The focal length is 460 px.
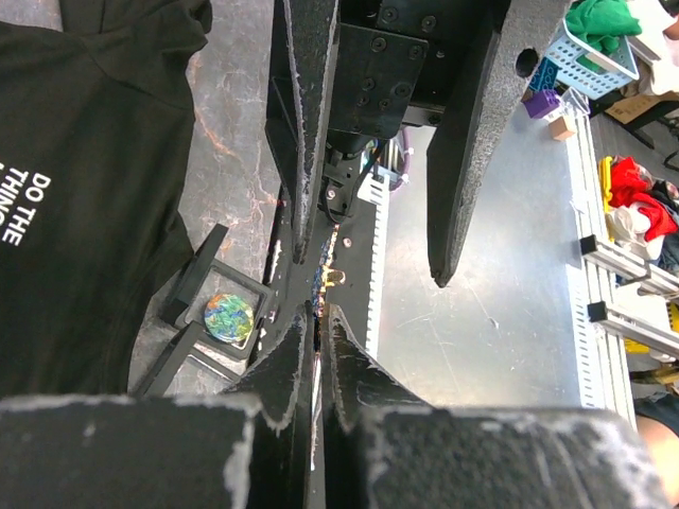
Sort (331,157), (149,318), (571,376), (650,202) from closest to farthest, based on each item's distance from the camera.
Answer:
(149,318) < (331,157) < (571,376) < (650,202)

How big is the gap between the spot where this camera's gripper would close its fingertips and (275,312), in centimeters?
28.9

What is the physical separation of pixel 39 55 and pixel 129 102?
0.081 meters

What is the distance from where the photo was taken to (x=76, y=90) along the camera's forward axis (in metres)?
0.389

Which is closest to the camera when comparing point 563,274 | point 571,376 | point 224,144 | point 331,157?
point 224,144

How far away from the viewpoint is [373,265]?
20.02 inches

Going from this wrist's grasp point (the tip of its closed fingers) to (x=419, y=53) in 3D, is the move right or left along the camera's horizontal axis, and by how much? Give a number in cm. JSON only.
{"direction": "right", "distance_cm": 3.7}

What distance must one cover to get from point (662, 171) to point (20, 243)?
400.2cm

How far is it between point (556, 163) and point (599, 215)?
12.4 cm

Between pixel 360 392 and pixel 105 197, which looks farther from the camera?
pixel 105 197

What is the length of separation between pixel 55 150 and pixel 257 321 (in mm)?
220

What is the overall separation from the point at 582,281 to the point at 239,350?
57.0cm

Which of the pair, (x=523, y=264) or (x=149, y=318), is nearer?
(x=149, y=318)

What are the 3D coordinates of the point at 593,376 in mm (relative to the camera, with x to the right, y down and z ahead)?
(358, 173, 654)

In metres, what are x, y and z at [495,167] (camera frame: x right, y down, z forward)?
(0.234, -0.132, 0.697)

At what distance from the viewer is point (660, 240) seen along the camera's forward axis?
3.618 feet

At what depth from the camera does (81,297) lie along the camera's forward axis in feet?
1.115

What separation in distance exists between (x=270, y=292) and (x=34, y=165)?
0.716ft

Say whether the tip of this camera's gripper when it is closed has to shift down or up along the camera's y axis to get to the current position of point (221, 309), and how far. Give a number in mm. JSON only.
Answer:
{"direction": "down", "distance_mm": 28}

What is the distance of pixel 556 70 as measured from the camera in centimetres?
83.4

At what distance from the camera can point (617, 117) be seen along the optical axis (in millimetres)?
3031

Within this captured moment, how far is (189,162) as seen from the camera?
0.432 meters

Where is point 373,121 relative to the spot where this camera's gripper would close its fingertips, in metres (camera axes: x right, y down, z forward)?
(0.022, -0.078, 0.054)

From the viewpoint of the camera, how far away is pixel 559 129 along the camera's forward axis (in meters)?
0.815

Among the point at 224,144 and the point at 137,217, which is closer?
the point at 137,217

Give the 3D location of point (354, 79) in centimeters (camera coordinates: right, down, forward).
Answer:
(0.6, -7.1, 18.6)

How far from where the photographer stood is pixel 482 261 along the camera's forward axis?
60.8 cm
